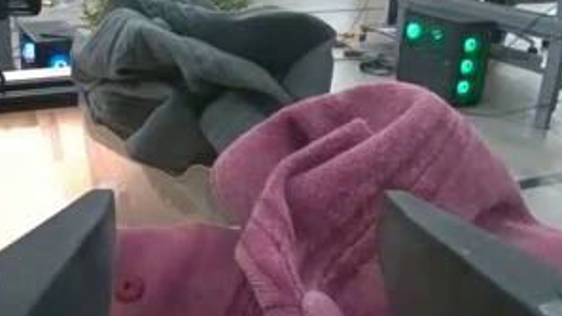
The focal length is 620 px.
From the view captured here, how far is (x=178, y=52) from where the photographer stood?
35.4cm

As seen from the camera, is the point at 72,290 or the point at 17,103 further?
the point at 17,103

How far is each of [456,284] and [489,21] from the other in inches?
138.34

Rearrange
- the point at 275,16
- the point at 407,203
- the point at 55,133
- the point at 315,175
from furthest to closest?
the point at 55,133, the point at 275,16, the point at 315,175, the point at 407,203

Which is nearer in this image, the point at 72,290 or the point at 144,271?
the point at 72,290

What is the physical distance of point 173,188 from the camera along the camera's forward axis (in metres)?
0.40

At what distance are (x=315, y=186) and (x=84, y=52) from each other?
300 millimetres

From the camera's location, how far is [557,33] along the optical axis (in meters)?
3.14

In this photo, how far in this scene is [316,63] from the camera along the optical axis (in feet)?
1.18

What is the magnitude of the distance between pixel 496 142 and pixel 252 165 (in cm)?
279.4

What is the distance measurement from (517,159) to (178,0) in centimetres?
249.2

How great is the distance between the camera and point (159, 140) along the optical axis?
0.37 metres

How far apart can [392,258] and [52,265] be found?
5.3cm

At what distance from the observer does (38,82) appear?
76.7 cm

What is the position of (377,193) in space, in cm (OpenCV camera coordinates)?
(2.2, 0.8, 14.8)

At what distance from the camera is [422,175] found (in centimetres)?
15.3

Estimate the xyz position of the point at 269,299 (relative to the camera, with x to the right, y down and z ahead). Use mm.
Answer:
(-2, 24, 107)

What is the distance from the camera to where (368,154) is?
0.15 m

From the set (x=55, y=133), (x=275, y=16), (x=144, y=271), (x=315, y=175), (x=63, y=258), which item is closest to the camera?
(x=63, y=258)

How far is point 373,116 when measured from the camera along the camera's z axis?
165 mm

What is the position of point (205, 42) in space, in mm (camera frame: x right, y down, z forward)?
(-46, -70, 366)

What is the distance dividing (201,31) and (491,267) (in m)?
0.31

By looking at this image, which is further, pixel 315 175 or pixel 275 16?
pixel 275 16
